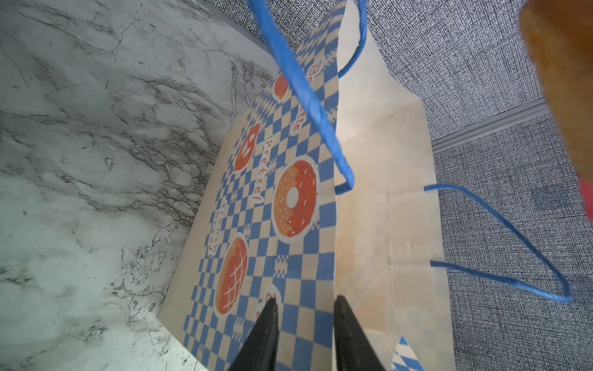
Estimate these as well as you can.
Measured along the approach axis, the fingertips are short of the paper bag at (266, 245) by 0.039 meters.
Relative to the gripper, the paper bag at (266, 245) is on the left.
